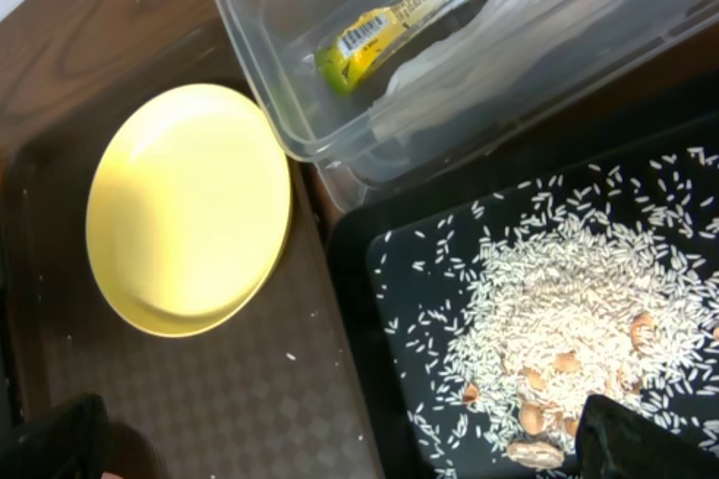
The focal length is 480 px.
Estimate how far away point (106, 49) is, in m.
0.422
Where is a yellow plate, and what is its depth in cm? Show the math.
Pixel: (189, 202)
Opposite edges: (188, 85), (188, 334)
Apparent size = 334 − 85 = 249 px
Real size ≈ 18.3 cm
Distance from the camera = focal length × real size ÷ apparent size = 480 × 18.3 ÷ 249 = 35.3 cm
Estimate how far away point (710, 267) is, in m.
0.230
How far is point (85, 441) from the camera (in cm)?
8.8
